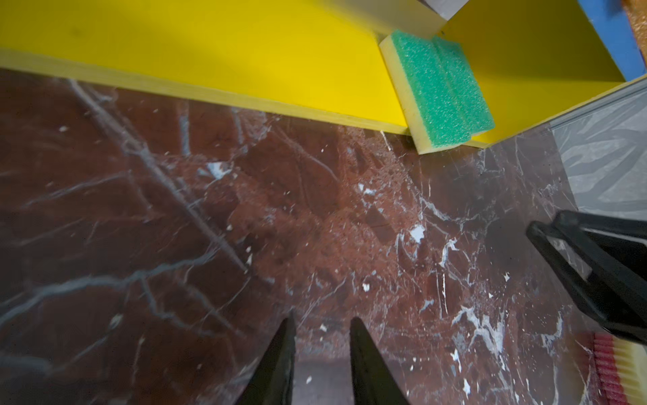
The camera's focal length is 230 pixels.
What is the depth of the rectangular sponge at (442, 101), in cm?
23.8
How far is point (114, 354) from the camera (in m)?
0.093
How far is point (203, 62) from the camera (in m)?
0.134
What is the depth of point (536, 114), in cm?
27.7
